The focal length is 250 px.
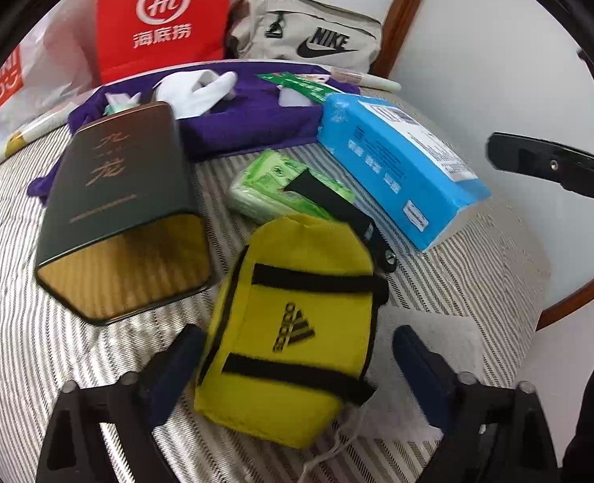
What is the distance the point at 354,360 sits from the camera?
0.298ft

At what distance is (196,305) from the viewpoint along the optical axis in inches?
4.70

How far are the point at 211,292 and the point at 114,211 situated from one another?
0.071m

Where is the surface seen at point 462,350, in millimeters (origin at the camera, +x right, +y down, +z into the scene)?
(121, 77, 135)

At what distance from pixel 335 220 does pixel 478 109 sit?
24.04 inches

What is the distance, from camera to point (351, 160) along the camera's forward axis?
20.8 cm

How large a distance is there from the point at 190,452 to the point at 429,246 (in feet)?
0.655

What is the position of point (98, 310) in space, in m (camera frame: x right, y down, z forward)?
(-0.098, 0.032, 0.088)

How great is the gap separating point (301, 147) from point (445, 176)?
0.140 meters

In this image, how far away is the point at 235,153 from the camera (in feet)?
0.661

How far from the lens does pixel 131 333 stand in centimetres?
10.1

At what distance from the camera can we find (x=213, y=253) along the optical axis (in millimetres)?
141

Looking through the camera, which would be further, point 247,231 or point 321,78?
point 321,78

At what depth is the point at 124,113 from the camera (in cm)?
11.6

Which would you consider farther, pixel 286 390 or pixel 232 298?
pixel 232 298

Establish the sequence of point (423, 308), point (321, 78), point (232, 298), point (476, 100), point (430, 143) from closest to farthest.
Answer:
point (232, 298), point (423, 308), point (430, 143), point (321, 78), point (476, 100)

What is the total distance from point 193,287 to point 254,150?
14.0cm

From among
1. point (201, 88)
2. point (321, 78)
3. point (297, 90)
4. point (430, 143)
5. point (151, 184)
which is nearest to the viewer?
point (151, 184)

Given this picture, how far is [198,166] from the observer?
0.185 meters

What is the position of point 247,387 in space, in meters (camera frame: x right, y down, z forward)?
(-0.020, 0.059, 0.085)

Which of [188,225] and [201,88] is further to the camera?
[201,88]

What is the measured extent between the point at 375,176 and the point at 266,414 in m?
0.181

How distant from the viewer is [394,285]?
6.10 inches
